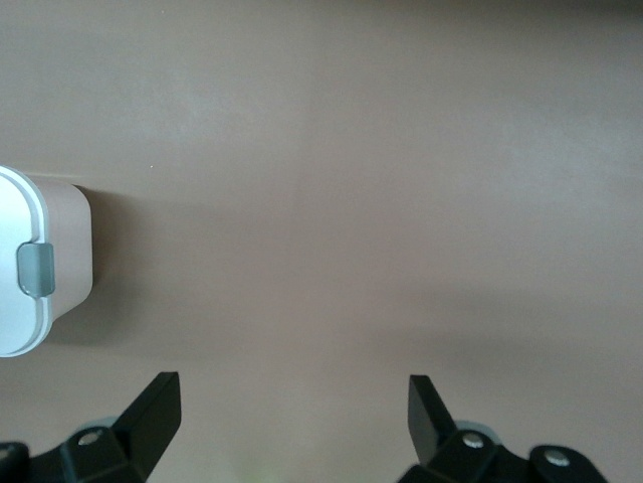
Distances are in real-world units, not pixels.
The estimated distance from the point at <315, 321> to the point at <394, 56> is 41.1 centimetres.
Measured from the camera, the point at <150, 137> is 57.6 centimetres away.
The z-distance from the camera to the point at <77, 248> is 54.7 centimetres.
The point at <315, 321> has a depth from the camera of 61.5 centimetres.
